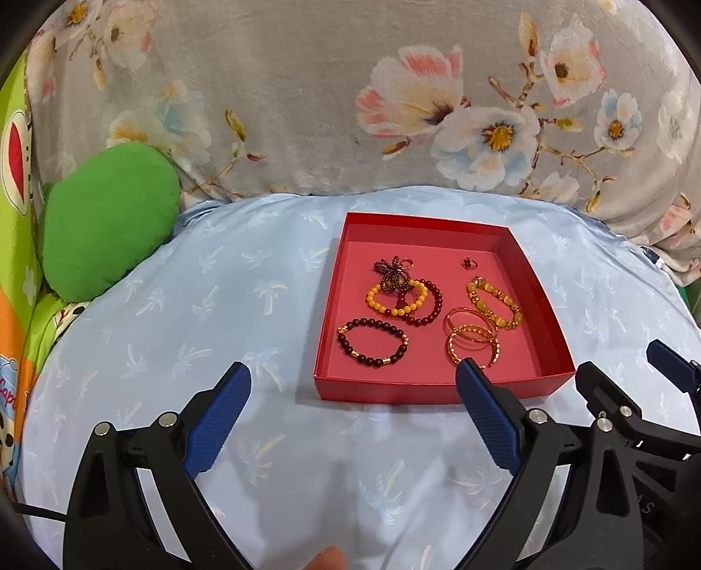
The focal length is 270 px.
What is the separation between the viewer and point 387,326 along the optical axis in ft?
0.909

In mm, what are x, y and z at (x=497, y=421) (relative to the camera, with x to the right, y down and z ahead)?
(49, 45, 72)

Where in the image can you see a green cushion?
(104, 222)

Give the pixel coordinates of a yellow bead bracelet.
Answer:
(396, 298)

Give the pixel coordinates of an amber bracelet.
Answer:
(495,302)

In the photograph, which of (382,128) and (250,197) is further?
(250,197)

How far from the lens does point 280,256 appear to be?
355mm

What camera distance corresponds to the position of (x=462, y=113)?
0.361 meters

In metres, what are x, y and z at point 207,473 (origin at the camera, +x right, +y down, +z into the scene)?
(-0.122, 0.160, 0.163)

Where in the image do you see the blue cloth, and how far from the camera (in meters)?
(196, 328), 0.272 meters

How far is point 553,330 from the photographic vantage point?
22.0 centimetres

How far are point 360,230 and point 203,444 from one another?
33.9cm

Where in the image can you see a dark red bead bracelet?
[430,302]

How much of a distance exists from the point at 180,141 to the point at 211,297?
13.80 inches

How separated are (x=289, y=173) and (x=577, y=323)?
545mm

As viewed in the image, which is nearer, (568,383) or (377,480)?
(377,480)

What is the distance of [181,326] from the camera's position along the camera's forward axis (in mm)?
272

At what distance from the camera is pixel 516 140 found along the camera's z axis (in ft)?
1.259

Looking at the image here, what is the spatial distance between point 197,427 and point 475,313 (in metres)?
0.296

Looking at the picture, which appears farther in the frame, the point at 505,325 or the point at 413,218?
the point at 413,218

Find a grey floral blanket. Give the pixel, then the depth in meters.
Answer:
[306,109], 0.373 meters

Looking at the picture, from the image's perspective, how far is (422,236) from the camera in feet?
1.209

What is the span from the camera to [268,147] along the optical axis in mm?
427
